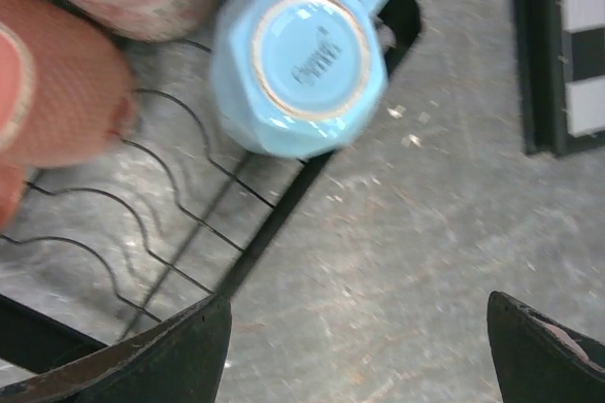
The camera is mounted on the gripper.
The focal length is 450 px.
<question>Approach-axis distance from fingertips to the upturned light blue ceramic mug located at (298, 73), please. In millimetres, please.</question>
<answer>82mm.</answer>
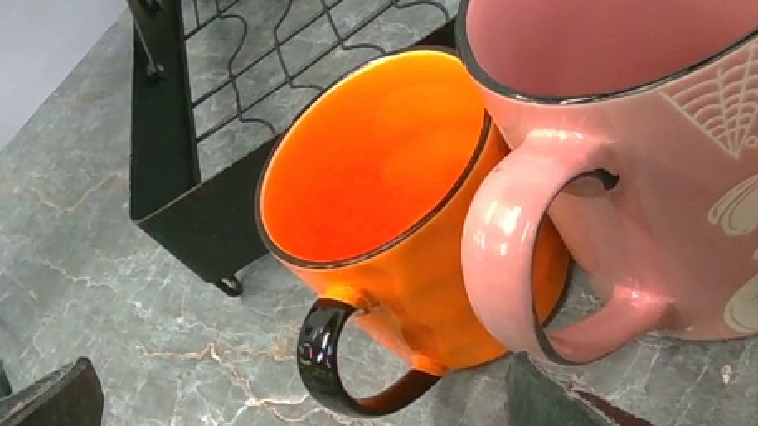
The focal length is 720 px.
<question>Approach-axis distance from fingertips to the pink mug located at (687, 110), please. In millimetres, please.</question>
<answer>38mm.</answer>
